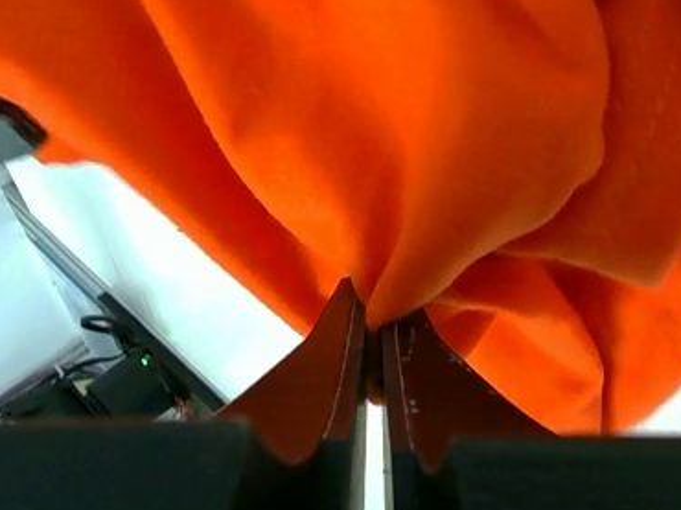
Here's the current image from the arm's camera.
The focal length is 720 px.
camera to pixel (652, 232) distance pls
Measured from the camera, pixel (652, 232) is 11.6 centimetres away.
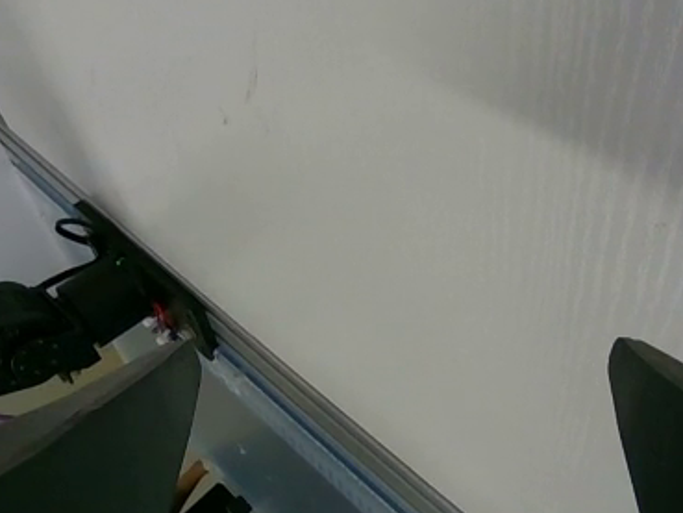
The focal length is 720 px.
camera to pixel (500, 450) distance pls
Measured from the camera, pixel (500, 450) is 31.6 centimetres away.
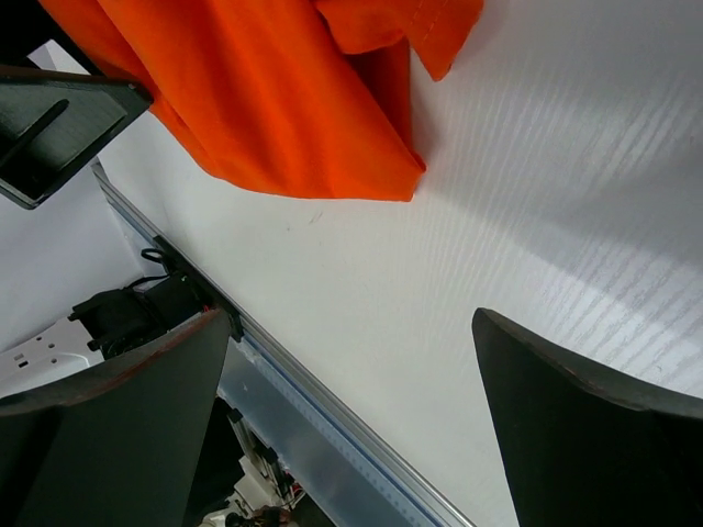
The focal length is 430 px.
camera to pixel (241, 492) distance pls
Measured from the camera, pixel (241, 492) is 109.8 centimetres away.
